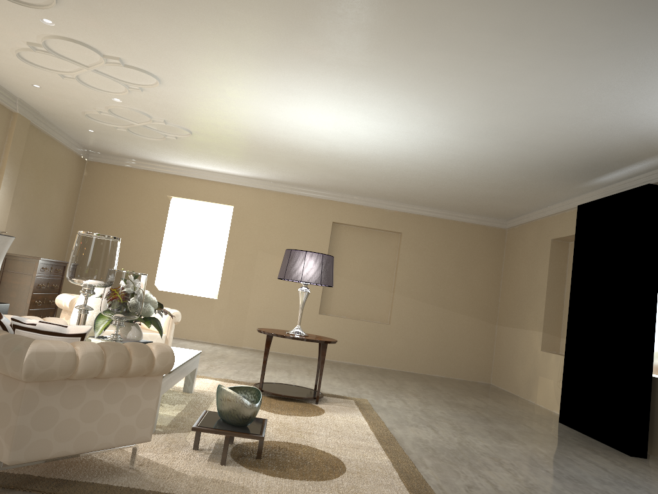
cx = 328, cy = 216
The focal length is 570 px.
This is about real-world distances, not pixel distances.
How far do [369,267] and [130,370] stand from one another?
20.8 feet

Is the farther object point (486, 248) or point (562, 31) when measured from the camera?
point (486, 248)

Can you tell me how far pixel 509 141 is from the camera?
4825mm

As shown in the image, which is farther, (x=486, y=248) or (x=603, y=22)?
(x=486, y=248)

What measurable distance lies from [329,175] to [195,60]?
10.8ft

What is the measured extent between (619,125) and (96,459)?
12.8 ft

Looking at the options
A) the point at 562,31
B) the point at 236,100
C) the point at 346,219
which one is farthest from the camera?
the point at 346,219

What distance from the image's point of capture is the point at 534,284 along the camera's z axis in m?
7.15

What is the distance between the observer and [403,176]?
6650mm

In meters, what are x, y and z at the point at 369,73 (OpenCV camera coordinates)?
(0.28, -0.97, 3.86)

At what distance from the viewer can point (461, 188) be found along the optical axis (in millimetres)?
6817

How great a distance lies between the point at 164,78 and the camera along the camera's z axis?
15.0 ft

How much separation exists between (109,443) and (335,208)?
6.29 meters

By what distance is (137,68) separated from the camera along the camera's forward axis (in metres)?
4.42

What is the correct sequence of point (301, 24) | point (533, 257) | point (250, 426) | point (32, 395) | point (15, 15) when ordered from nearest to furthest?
point (32, 395), point (250, 426), point (301, 24), point (15, 15), point (533, 257)

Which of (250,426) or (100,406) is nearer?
(100,406)

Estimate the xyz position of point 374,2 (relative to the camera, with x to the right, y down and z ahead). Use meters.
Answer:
(0.24, -1.11, 2.95)

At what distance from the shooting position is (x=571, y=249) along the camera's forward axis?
22.4ft

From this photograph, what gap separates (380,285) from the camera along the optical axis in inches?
327

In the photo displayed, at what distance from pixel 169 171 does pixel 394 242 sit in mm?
3420

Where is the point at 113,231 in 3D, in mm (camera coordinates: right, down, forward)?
(-3035, 208, 8012)

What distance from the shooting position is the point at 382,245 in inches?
331

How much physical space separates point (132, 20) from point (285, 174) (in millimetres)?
4071
